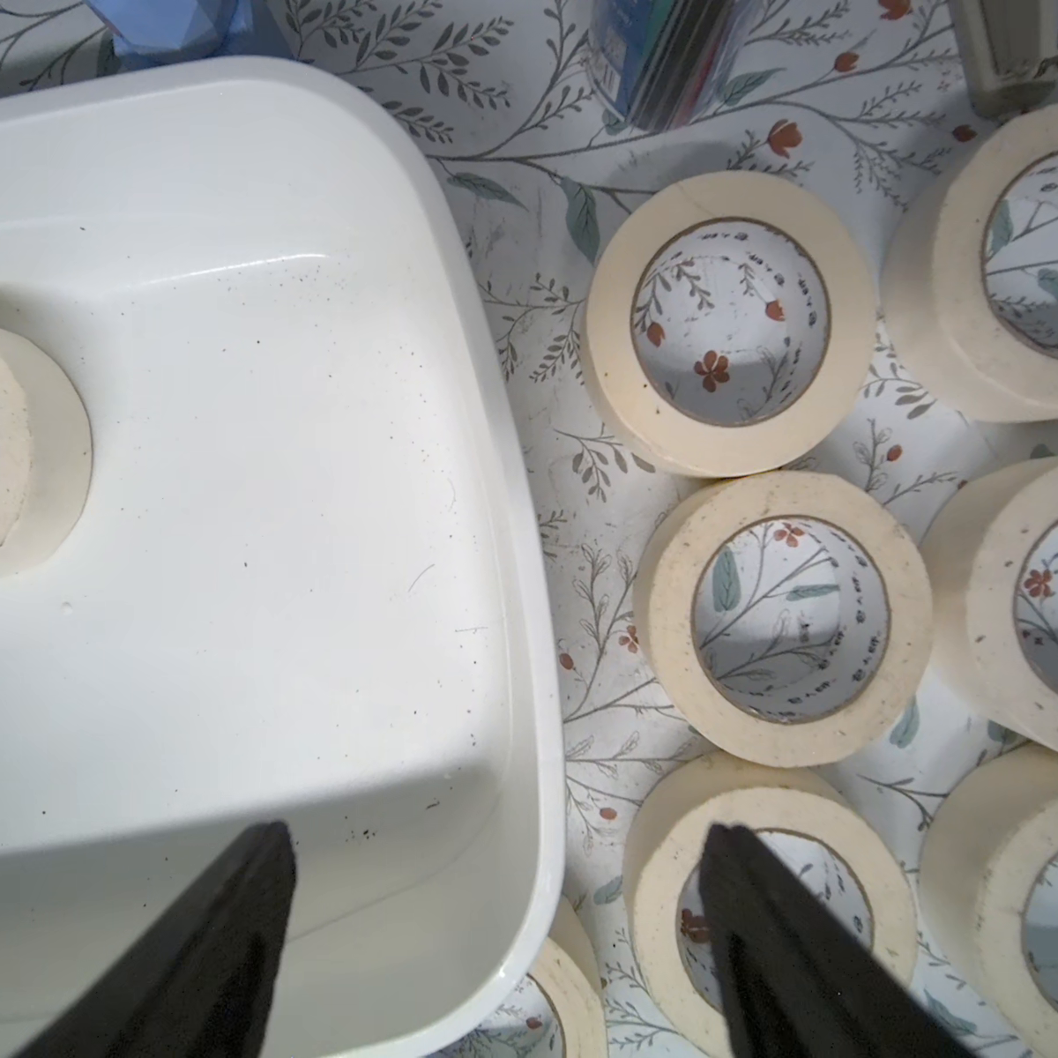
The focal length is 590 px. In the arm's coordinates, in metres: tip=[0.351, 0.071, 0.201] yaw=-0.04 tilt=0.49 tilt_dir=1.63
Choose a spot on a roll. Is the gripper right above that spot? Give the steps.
Roll: at (731, 302)
Spot straight below the gripper: (524, 690)
Gap right in the picture ≈ 0.095 m
Gap up in the picture ≈ 0.153 m
Picture right, in the arm's axes = (cos(yaw), sin(yaw)) = (cos(-0.04), sin(-0.04)) = (0.999, -0.040)
Picture up, in the arm's axes = (-sin(yaw), cos(yaw)) = (0.040, 0.999)
Move = gap right · picture right + gap up · picture up = 0.095 · (0.999, -0.040) + 0.153 · (0.040, 0.999) = (0.101, 0.149) m
New position = tip + move = (0.351, 0.071) + (0.101, 0.149) = (0.452, 0.220) m
Length of the move = √(0.101² + 0.149²) = 0.180 m
Lined up (within 0.02 m)? 0.180 ≥ 0.02, so no
